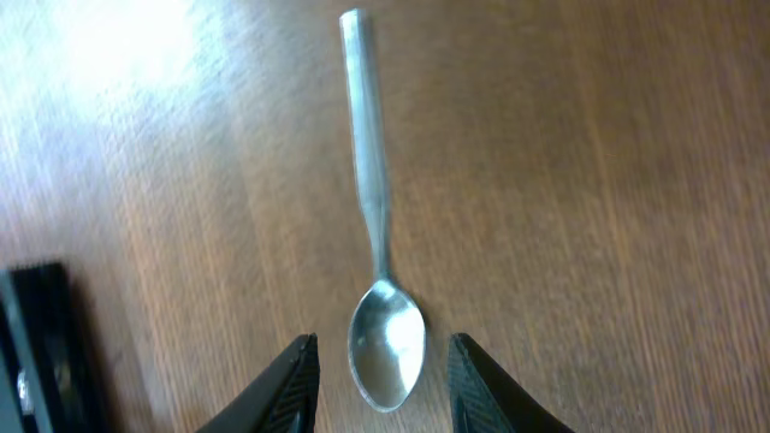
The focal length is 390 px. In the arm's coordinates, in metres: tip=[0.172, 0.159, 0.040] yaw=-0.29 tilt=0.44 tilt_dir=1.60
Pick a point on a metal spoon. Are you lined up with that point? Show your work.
Metal spoon: at (386, 332)
Spot straight below the gripper: (404, 303)
Offset right in the picture ≈ -0.006 m
Offset up in the picture ≈ -0.010 m
Picture right, in the arm's axes = (cos(yaw), sin(yaw)) = (cos(-0.29), sin(-0.29)) = (0.958, -0.286)
Picture up, in the arm's axes = (-sin(yaw), cos(yaw)) = (0.286, 0.958)
Move = offset right * picture right + offset up * picture up = -0.006 * (0.958, -0.286) + (-0.010) * (0.286, 0.958) = (-0.009, -0.008) m
Goal = tip + move = (0.172, 0.159) + (-0.009, -0.008) = (0.163, 0.151) m
Length of the move = sqrt((-0.009)^2 + (-0.008)^2) = 0.012 m
Lined up (within 0.02 m)? 0.012 < 0.02, so yes
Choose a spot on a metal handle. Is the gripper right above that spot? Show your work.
Metal handle: at (354, 19)
Spot straight below the gripper: (404, 303)
Offset right in the picture ≈ -0.020 m
Offset up in the picture ≈ 0.105 m
Picture right, in the arm's axes = (cos(yaw), sin(yaw)) = (cos(-0.29), sin(-0.29)) = (0.958, -0.286)
Picture up, in the arm's axes = (-sin(yaw), cos(yaw)) = (0.286, 0.958)
Move = offset right * picture right + offset up * picture up = -0.020 * (0.958, -0.286) + 0.105 * (0.286, 0.958) = (0.011, 0.106) m
Goal = tip + move = (0.172, 0.159) + (0.011, 0.106) = (0.183, 0.265) m
Length of the move = sqrt(0.011^2 + 0.106^2) = 0.107 m
Lined up (within 0.02 m)? 0.107 >= 0.02, so no
